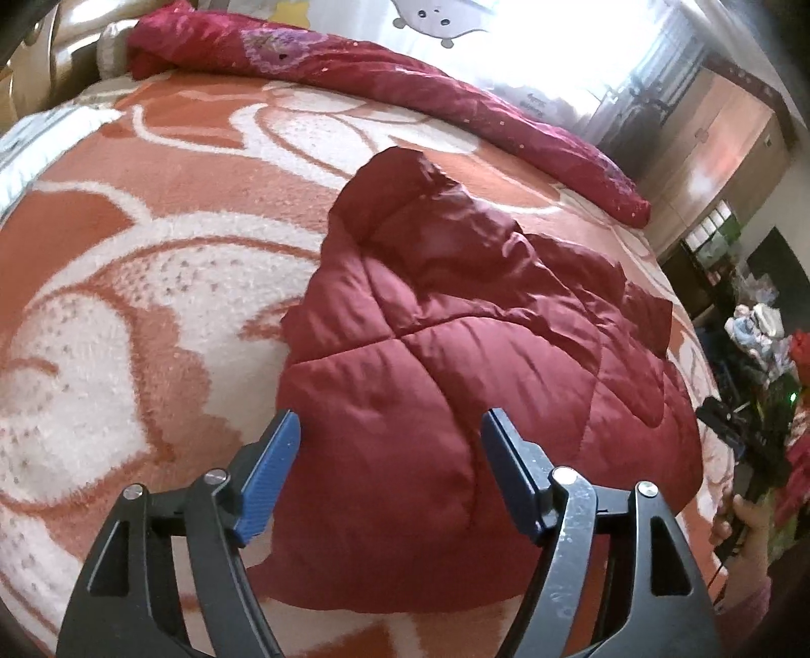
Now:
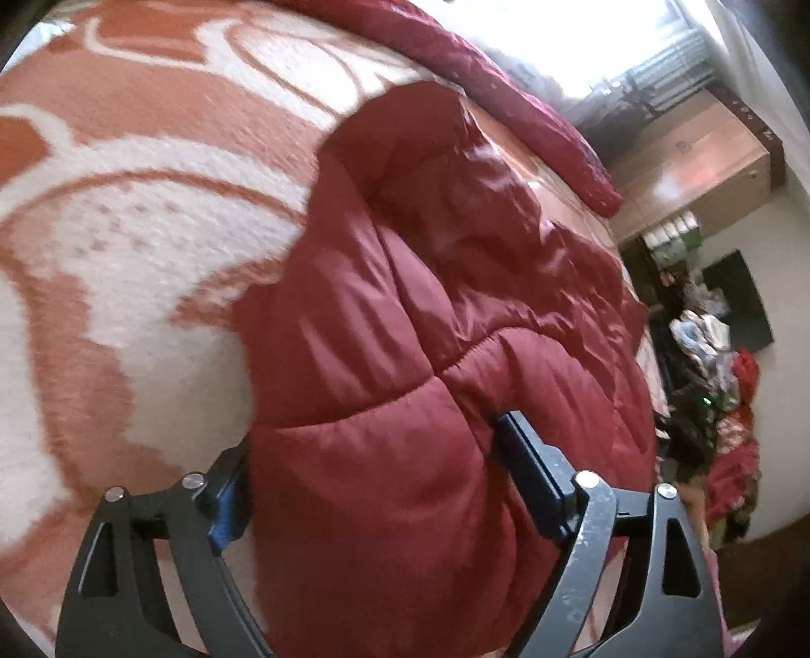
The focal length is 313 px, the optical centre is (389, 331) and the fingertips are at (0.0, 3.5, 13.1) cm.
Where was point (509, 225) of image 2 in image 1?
[470, 246]
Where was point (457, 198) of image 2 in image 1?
[425, 232]
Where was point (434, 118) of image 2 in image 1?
[402, 175]
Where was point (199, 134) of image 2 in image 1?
[249, 208]
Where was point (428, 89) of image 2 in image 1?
[395, 154]
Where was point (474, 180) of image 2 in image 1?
[438, 216]
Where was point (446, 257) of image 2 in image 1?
[419, 275]
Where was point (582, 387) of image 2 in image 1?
[543, 359]
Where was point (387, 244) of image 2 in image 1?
[368, 266]
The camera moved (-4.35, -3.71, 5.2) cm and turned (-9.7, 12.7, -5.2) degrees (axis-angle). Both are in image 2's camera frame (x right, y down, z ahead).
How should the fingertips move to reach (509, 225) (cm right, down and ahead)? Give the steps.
In image 1: (470, 246)
Lens distortion: small
With the camera's turn undone = (470, 246) rotated by (9.7, -12.7, 5.2) degrees = (411, 195)
Disparity in x = 411 − 509 = -98 px
Pixels from centre = 411 − 389 = 22 px
Depth = (focal length × move right − pixels from centre × move ahead) / disparity = (313 × (-4.35) − 22 × 5.2) / (-98) = (-1361.55 − 114.4) / (-98) = -1475.95 / (-98) = 15.1 cm
Right of the camera ≈ 6.3 cm
Down from the camera ≈ -5.6 cm
Offset = (right, down, depth) − fingertips = (6.3, -5.6, 15.1) − (0.0, 3.5, 13.1) = (6.3, -9.1, 2.0) cm
If I closed now, would that point be between the fingertips? no
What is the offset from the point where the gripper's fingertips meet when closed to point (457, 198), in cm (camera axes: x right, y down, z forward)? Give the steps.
In image 1: (425, 232)
Lens distortion: small
With the camera's turn undone = (425, 232) rotated by (9.7, -12.7, 5.2) degrees = (367, 171)
Disparity in x = 367 − 457 = -90 px
Pixels from centre = 367 − 389 = -22 px
Depth = (focal length × move right − pixels from centre × move ahead) / disparity = (313 × (-4.35) − (-22) × 5.2) / (-90) = (-1361.55 − (-114.4)) / (-90) = -1247.15 / (-90) = 13.9 cm
Right of the camera ≈ 3.3 cm
Down from the camera ≈ -6.4 cm
Offset = (right, down, depth) − fingertips = (3.3, -6.4, 13.9) − (0.0, 3.5, 13.1) = (3.3, -9.9, 0.8) cm
If I closed now, would that point be between the fingertips? no
